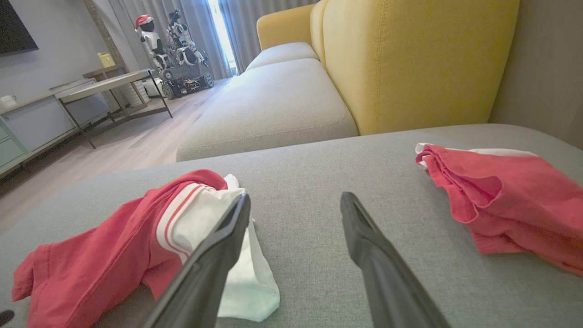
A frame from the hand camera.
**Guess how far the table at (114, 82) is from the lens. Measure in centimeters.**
about 180.5 cm

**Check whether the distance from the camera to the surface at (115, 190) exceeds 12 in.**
yes

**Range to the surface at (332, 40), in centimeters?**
about 101.4 cm

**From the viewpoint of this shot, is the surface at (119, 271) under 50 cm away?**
yes

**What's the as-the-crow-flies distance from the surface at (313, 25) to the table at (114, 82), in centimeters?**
about 171.5 cm

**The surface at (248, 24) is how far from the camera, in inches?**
about 126.2 in

